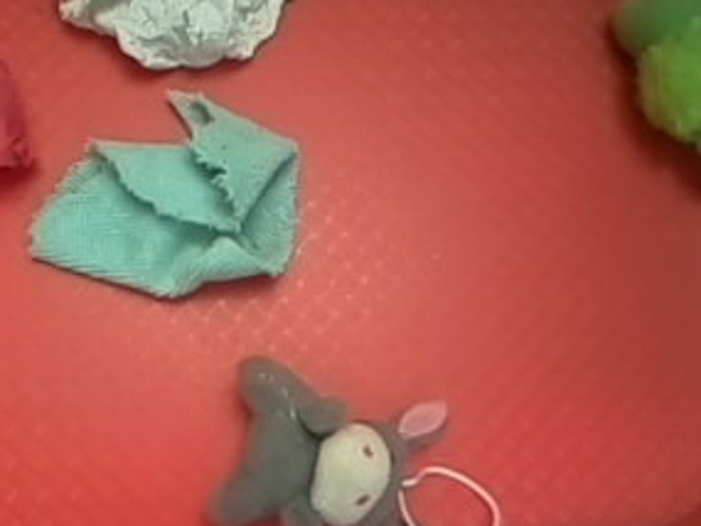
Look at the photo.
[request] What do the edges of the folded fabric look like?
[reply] The edges look frayed and jagged.
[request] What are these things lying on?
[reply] A red, textured surface
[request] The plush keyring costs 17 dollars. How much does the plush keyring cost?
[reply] 17 dollars
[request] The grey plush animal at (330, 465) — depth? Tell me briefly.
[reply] That's 0.241 metres.
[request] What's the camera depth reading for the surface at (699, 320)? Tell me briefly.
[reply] Maybe 0.304 metres.
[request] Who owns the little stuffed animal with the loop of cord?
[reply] I can't tell from the photo who owns it.
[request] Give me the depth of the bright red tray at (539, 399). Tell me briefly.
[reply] That's 0.288 metres.
